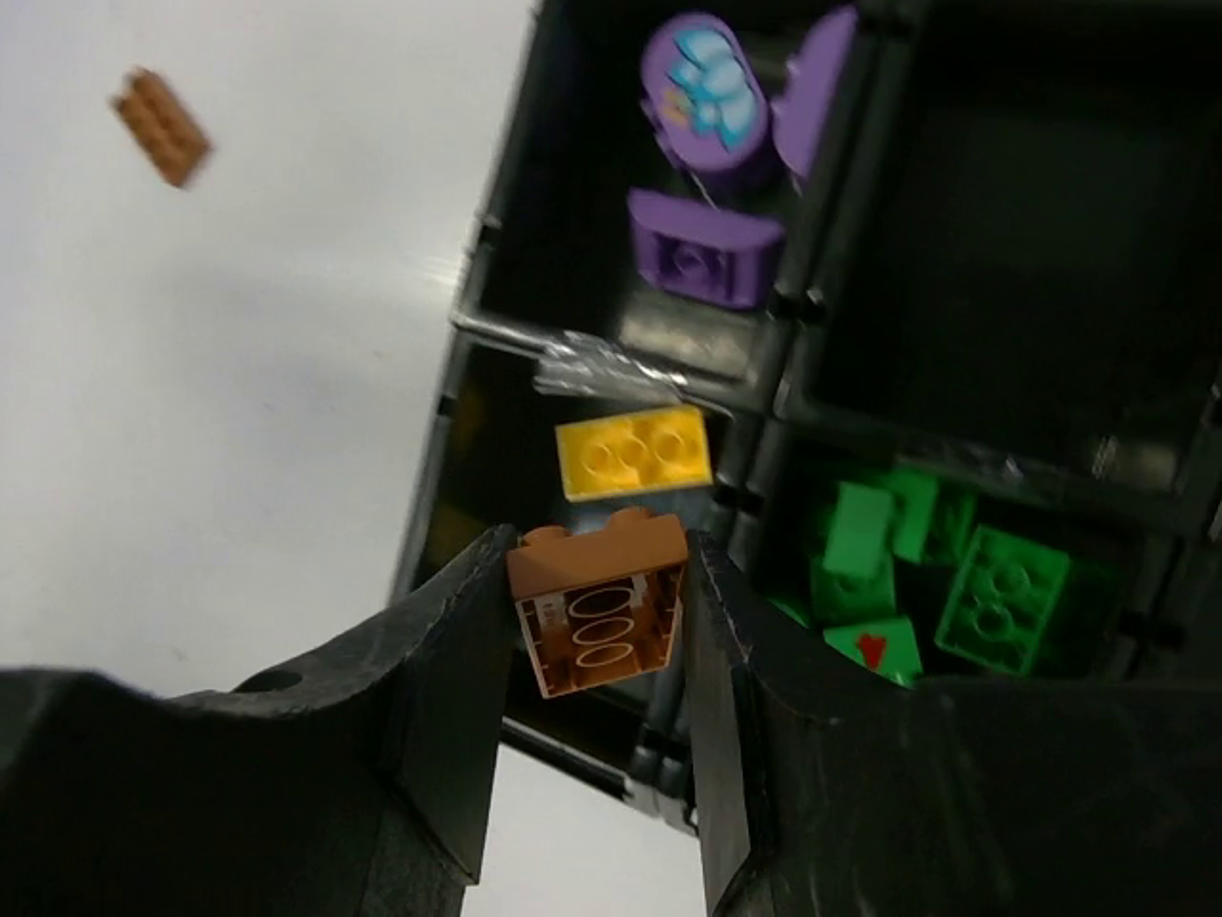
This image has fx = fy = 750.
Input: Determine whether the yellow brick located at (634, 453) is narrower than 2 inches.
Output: Yes
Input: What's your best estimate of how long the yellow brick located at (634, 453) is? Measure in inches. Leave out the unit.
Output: 2.5
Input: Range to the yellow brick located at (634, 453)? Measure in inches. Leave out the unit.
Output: 12.2
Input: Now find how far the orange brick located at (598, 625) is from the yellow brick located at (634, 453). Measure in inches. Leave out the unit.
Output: 6.3
